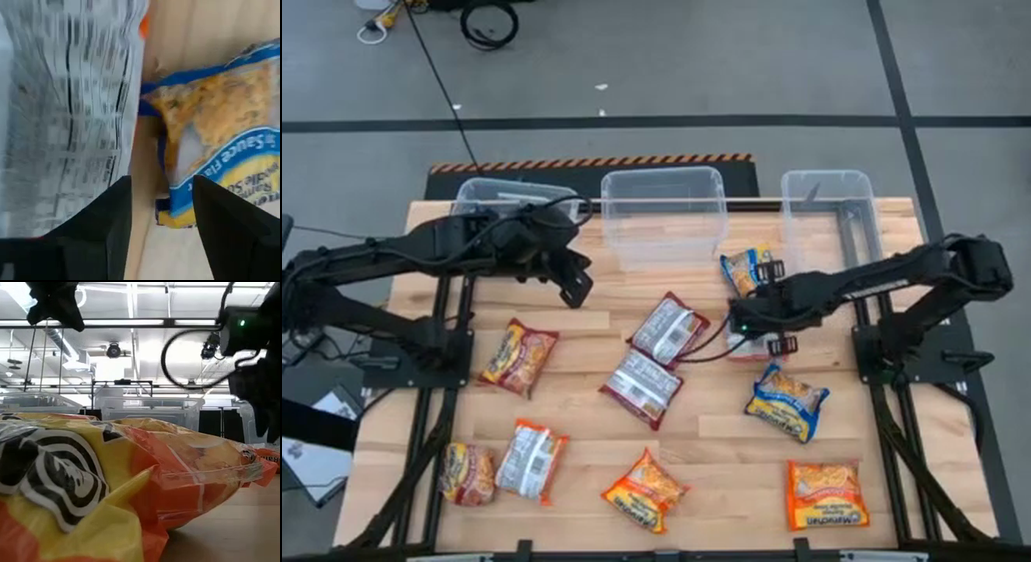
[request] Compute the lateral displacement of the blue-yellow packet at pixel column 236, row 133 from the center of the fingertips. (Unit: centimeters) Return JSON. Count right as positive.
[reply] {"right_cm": 4.6}
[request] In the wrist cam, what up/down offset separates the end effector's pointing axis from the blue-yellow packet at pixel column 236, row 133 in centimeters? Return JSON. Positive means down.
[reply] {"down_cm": -0.8}
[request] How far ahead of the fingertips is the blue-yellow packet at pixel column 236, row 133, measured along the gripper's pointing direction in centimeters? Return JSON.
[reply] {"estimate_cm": 4.7}
